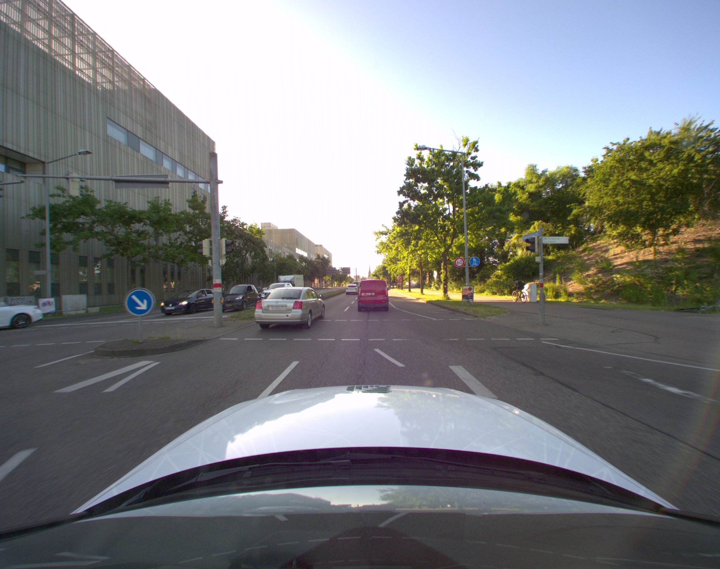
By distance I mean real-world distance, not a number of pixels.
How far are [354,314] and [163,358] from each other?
29.8 feet

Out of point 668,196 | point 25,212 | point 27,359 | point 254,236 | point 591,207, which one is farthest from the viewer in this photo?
point 254,236

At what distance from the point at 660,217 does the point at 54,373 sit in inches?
1031

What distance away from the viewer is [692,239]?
1734cm

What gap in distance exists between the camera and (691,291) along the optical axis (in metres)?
13.0

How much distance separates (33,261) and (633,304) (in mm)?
41215

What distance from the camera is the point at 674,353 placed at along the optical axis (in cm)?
602

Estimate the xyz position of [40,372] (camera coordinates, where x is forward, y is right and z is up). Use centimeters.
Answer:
(484, -583, -160)

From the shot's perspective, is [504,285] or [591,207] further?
[504,285]

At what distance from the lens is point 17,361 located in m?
5.75

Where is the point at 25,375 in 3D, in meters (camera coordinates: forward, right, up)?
(4.69, -5.91, -1.58)

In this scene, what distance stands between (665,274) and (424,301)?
555 inches

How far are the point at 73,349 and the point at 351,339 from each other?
6866 mm

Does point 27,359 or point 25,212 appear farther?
point 25,212

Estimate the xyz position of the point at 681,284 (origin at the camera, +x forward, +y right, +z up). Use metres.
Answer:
(13.94, 16.39, -0.10)

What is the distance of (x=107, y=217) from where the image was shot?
825 inches

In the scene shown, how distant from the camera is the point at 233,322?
1098 centimetres

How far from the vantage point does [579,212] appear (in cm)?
1923

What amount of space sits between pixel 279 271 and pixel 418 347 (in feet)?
189

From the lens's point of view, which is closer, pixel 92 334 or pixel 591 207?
pixel 92 334

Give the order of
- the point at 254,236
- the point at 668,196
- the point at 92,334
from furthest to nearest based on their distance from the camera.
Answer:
the point at 254,236
the point at 668,196
the point at 92,334

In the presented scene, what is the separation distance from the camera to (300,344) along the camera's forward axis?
23.1 feet

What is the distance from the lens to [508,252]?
33.6 metres
